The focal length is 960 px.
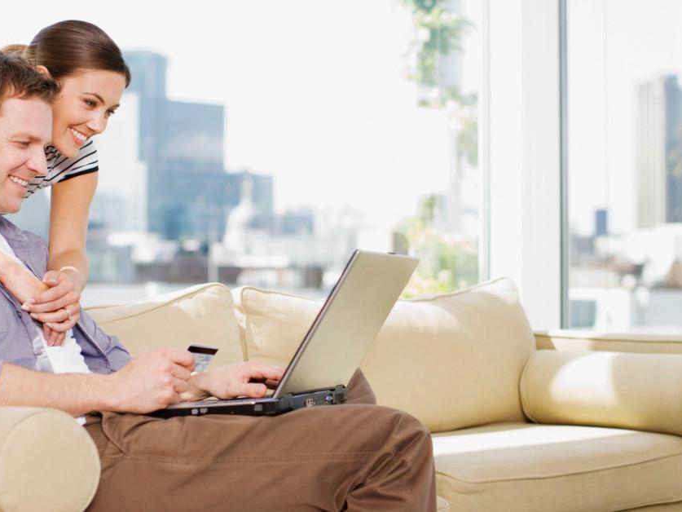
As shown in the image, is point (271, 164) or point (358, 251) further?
point (271, 164)

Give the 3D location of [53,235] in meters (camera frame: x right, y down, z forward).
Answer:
(-0.63, -0.05, 2.08)

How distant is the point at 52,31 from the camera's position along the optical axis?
6.32 ft

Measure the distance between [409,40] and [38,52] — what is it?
2.41 metres

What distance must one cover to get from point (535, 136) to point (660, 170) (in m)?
0.58

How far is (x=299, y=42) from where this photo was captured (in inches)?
152

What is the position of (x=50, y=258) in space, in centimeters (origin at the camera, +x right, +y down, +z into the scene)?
(-61, 1, 201)

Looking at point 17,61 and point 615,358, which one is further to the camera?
point 615,358

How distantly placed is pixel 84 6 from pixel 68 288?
1.80 m

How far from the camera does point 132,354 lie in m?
2.26

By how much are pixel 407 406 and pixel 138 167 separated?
1.46m

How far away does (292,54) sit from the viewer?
383cm

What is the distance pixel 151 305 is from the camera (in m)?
2.38

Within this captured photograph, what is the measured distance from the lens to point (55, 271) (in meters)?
1.84

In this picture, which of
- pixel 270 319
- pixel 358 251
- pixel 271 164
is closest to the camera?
pixel 358 251

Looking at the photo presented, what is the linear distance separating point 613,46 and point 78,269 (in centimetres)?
287

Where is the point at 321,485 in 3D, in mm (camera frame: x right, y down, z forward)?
(-31, 359, 1501)

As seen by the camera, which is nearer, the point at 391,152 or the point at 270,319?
the point at 270,319

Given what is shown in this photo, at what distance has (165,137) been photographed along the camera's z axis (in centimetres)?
360

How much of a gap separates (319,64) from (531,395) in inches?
66.4

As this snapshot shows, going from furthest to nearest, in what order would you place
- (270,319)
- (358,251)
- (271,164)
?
1. (271,164)
2. (270,319)
3. (358,251)

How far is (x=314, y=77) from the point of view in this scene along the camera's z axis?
3.88 m

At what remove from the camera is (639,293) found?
4124 mm
